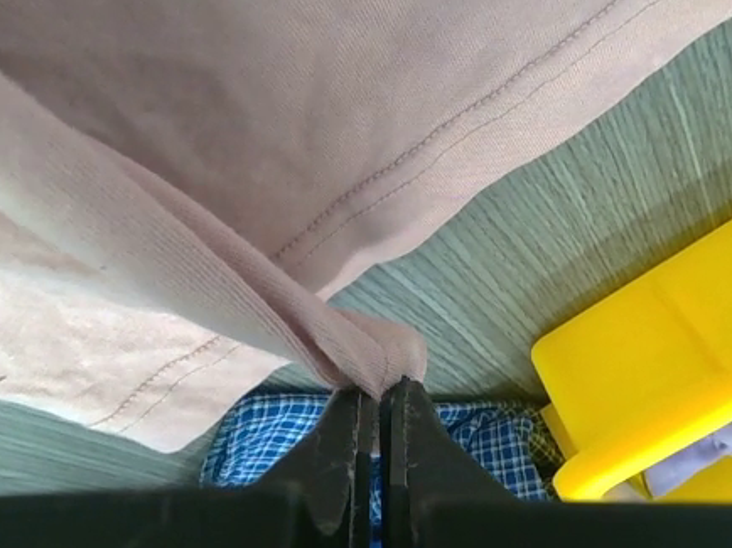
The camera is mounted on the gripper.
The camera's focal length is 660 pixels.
Judging from the image, how far is the spot at pixel <614, 9> from the spot at pixel <296, 214>? (Unit: m)
0.087 metres
What's the depth to the spot at pixel <587, 241>? (Unit: m)
0.209 metres
How far does the camera sit from the spot at pixel <614, 9>? (Unit: m)
0.148 metres
